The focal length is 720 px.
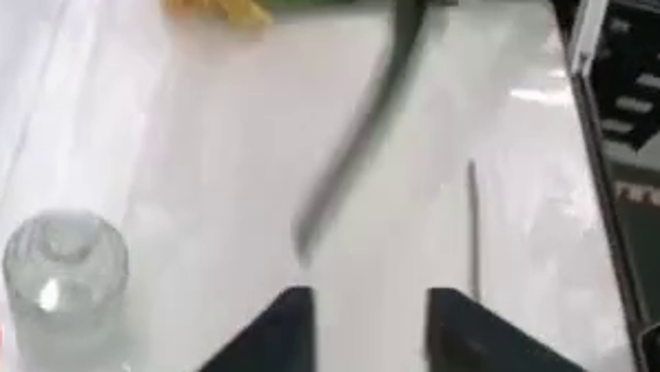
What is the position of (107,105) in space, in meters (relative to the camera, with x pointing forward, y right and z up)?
(0.564, -0.177, 0.064)

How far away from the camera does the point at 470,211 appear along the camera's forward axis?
0.606 metres

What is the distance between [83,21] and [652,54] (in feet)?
2.126

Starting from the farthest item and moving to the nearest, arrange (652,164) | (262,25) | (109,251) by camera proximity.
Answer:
(652,164) → (262,25) → (109,251)

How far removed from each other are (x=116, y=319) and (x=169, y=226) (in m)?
0.100

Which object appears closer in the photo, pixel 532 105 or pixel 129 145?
pixel 129 145

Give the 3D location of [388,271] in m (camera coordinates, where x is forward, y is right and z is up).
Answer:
(0.547, 0.044, -0.065)

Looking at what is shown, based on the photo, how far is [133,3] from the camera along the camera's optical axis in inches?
25.05

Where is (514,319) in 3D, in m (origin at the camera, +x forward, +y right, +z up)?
(0.553, 0.141, -0.103)

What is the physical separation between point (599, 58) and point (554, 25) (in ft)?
0.318

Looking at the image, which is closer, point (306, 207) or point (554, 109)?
point (306, 207)

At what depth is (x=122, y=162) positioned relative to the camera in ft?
1.760

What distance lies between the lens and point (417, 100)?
2.190ft

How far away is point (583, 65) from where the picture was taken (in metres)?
0.757

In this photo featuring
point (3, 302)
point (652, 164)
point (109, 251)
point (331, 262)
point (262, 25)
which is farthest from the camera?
point (652, 164)

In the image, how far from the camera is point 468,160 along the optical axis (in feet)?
2.102

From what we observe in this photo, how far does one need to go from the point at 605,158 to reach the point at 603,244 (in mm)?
107

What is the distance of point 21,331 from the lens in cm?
41.8

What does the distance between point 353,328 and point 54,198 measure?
23.2 centimetres

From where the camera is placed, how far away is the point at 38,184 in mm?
507

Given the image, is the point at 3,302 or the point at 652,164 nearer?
the point at 3,302

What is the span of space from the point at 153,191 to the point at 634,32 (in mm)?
604

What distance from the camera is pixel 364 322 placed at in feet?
1.691
